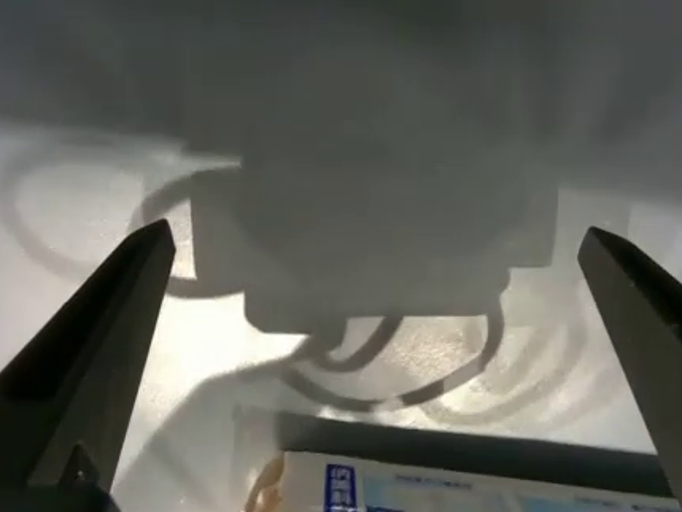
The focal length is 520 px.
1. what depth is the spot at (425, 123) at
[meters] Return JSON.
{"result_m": 0.140}
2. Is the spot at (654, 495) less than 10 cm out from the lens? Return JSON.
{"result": false}
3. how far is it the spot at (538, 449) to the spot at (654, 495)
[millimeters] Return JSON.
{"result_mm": 44}
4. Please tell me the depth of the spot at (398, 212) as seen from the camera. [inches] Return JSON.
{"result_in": 5.8}
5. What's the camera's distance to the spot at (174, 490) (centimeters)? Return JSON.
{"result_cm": 18.3}
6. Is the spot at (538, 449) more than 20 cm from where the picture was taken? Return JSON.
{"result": false}
